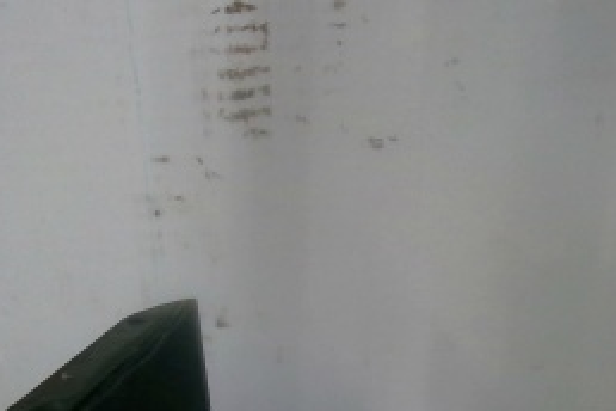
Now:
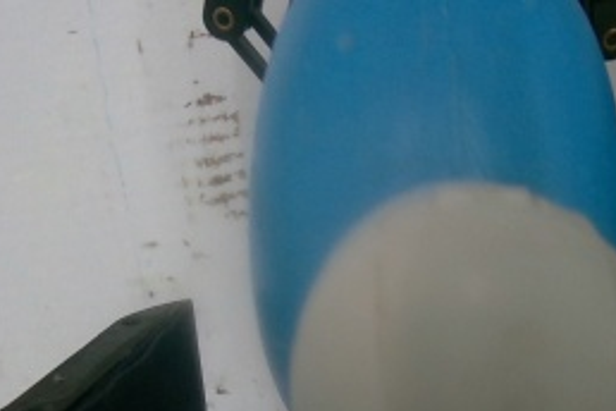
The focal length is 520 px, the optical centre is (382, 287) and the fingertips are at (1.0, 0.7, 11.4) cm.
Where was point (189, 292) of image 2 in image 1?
[198, 214]
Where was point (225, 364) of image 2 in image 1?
[228, 293]
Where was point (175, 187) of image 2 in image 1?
[193, 99]
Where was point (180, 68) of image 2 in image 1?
out of view
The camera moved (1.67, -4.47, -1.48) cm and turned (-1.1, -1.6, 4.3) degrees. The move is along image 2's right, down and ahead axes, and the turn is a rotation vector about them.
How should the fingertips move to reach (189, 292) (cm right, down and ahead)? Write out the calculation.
In image 1: (198, 214)
Lens distortion: small
Without the rotation = (198, 214) rotated by (1.1, 1.6, -4.3) degrees = (208, 218)
Shift in y = 218 - 292 = -74 px
Pixels from centre = 218 - 287 = -69 px
Depth = (focal length * move down - pixels from centre * move ahead) / shift = (520 * (-4.47) - (-69) * (-1.48)) / (-74) = (-2324.4 - 102.12) / (-74) = -2426.52 / (-74) = 32.8 cm
Right of the camera = (x - centre x) * depth / focal length = (189 - 382) * 32.8 / 520 = -12.2 cm
Down from the camera = (y - centre y) * depth / focal length = (292 - 287) * 32.8 / 520 = 0.3 cm
Offset = (right, down, depth) - fingertips = (-12.2, 0.3, 32.8) - (1.0, 0.7, 11.4) = (-13.2, -0.4, 21.4) cm
Would closing now pinch that exact spot? no
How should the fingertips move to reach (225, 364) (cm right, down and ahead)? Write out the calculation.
In image 1: (228, 293)
Lens distortion: small
Without the rotation = (228, 293) rotated by (1.1, 1.6, -4.3) degrees = (244, 294)
Shift in y = 294 - 364 = -70 px
Pixels from centre = 294 - 287 = 7 px
Depth = (focal length * move down - pixels from centre * move ahead) / shift = (520 * (-4.47) - 7 * (-1.48)) / (-70) = (-2324.4 - (-10.36)) / (-70) = -2314.04 / (-70) = 33.1 cm
Right of the camera = (x - centre x) * depth / focal length = (225 - 382) * 33.1 / 520 = -10.0 cm
Down from the camera = (y - centre y) * depth / focal length = (364 - 287) * 33.1 / 520 = 4.9 cm
Offset = (right, down, depth) - fingertips = (-10.0, 4.9, 33.1) - (1.0, 0.7, 11.4) = (-11.0, 4.2, 21.7) cm
Would closing now pinch that exact spot? no
